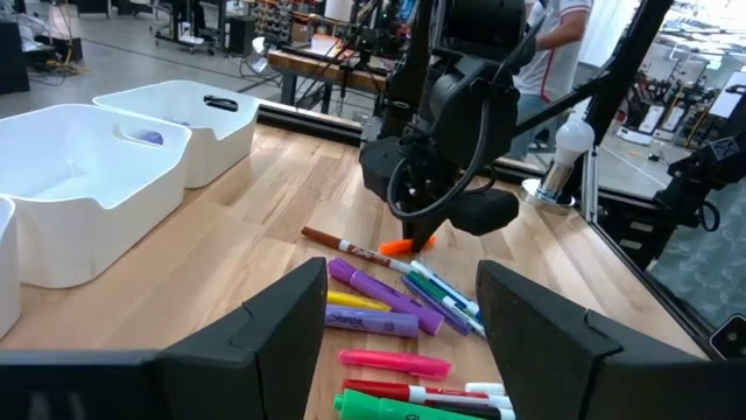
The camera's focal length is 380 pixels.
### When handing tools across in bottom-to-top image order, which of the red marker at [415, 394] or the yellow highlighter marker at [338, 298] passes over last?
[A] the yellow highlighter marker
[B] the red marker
A

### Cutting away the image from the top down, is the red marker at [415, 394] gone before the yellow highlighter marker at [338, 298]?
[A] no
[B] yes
A

